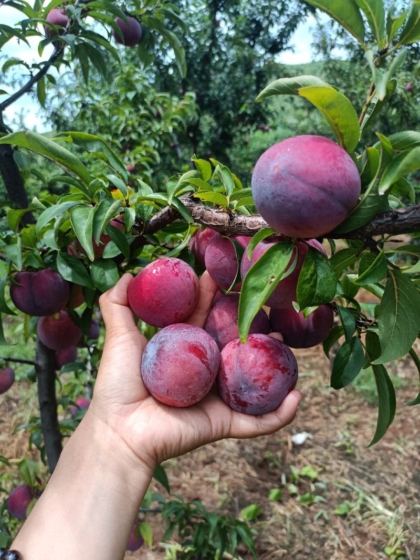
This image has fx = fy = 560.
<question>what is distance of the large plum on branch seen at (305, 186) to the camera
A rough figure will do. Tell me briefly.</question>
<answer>Estimated at 13 inches.</answer>
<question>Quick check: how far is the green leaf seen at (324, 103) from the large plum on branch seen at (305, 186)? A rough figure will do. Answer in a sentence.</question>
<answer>That's roughly 2 inches.</answer>
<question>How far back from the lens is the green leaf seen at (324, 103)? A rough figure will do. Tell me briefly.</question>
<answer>Roughly 13 inches.</answer>
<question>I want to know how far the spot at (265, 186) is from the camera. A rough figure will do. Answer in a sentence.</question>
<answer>The camera is 13 inches from the spot at (265, 186).</answer>
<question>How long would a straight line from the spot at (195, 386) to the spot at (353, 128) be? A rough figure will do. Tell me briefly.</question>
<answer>Looks like 9 inches.</answer>
